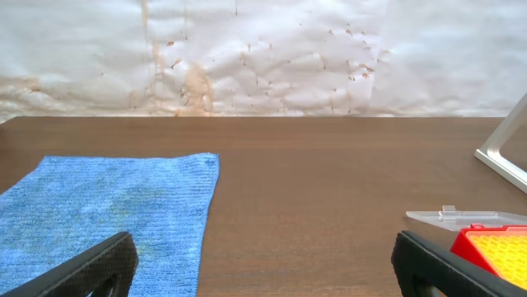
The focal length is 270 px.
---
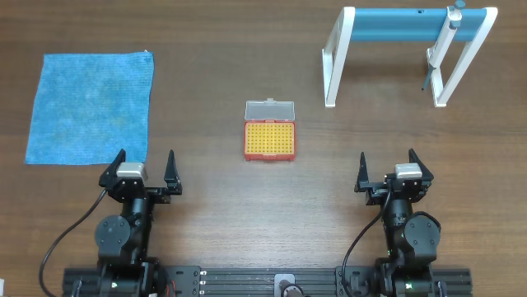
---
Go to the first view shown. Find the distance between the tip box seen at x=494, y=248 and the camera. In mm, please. 233 millimetres
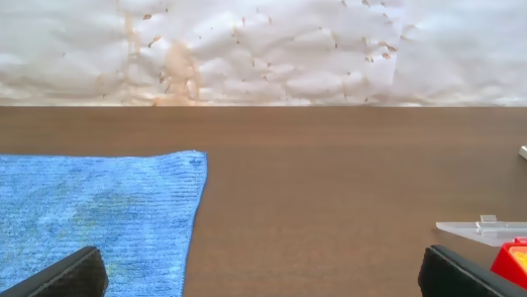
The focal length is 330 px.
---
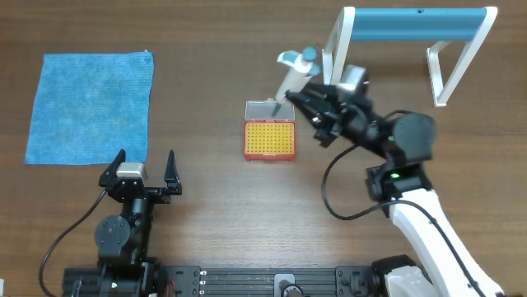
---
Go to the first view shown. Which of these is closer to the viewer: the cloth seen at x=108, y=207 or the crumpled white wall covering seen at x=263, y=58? The cloth
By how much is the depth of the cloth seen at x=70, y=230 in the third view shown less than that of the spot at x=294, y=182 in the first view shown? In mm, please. 78 millimetres
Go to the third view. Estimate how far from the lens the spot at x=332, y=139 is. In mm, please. 517 millimetres
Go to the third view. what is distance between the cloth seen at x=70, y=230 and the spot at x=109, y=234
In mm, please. 43 millimetres
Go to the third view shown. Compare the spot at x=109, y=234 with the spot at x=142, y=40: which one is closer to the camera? The spot at x=109, y=234
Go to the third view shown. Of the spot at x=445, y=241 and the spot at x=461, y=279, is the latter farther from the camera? No
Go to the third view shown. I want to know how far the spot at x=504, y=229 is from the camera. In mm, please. 347 millimetres
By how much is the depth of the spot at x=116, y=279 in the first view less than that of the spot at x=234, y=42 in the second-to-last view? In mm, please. 483 millimetres
